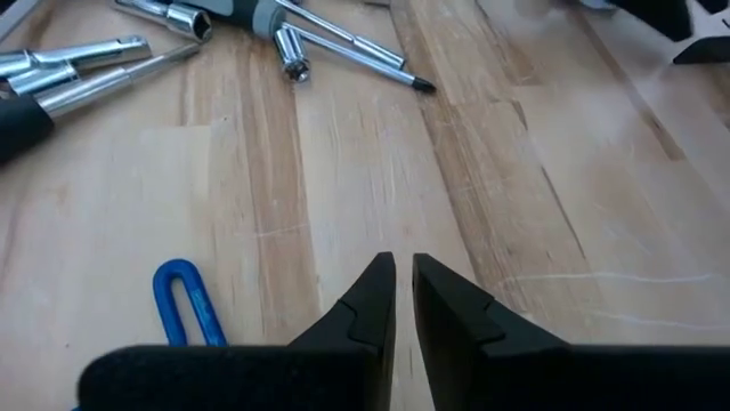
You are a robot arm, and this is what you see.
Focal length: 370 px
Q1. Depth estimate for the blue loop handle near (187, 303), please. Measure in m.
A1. 0.142

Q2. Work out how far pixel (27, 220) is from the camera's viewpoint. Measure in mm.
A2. 151

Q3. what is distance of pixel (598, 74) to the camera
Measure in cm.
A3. 23.9

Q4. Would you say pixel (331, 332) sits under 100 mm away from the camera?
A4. Yes.

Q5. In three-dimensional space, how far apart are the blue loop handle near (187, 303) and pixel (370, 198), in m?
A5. 0.088

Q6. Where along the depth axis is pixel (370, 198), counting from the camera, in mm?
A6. 175

